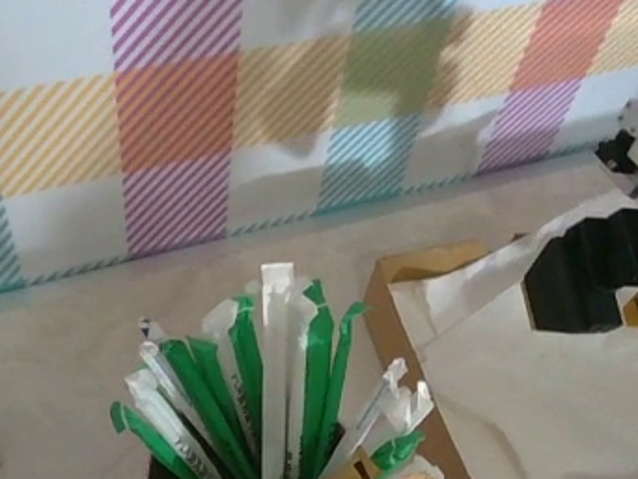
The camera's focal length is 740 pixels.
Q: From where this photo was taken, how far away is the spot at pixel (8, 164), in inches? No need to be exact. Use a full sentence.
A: The estimated depth of the spot at pixel (8, 164) from the camera is 19 in.
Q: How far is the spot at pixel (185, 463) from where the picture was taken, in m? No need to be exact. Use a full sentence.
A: The spot at pixel (185, 463) sits 0.33 m from the camera.
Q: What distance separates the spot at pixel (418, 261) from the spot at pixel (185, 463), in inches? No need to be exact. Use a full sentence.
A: As the crow flies, the spot at pixel (418, 261) to the spot at pixel (185, 463) is 12 in.
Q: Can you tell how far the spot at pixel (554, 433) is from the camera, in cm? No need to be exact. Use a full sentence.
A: The distance between the lens and the spot at pixel (554, 433) is 50 cm.
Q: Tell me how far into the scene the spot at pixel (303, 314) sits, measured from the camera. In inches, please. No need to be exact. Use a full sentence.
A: From the lens, the spot at pixel (303, 314) is about 12 in away.
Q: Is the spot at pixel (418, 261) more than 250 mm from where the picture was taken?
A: Yep.
